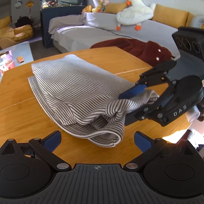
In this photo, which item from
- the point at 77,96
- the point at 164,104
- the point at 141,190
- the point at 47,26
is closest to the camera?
the point at 141,190

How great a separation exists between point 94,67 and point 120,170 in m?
0.312

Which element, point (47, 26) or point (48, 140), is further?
point (47, 26)

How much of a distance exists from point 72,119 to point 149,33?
4.072ft

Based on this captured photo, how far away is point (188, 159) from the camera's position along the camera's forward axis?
0.175 ft

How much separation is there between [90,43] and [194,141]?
0.985 m

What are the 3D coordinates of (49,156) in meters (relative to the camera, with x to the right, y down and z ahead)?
(-0.035, 0.036, 0.067)

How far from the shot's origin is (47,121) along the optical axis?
0.220 metres

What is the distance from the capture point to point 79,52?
51.3cm

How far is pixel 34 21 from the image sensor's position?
10.244ft

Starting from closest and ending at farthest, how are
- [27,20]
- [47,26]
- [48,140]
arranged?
1. [48,140]
2. [47,26]
3. [27,20]

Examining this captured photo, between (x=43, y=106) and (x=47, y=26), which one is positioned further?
(x=47, y=26)

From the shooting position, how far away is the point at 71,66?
0.297 meters

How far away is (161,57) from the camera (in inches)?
21.45

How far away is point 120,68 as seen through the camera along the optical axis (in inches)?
16.37

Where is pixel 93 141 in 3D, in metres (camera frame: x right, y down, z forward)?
(-0.014, 0.063, 0.183)

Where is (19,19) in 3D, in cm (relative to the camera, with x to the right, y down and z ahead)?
(-242.2, -248.7, 218.5)

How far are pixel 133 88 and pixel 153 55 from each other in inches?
17.05

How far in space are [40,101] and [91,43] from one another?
84.3 centimetres

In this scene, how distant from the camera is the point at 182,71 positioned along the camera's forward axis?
0.157 meters

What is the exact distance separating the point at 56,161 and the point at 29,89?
30.1cm

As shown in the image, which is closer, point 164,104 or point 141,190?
point 141,190

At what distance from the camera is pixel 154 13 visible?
950 millimetres
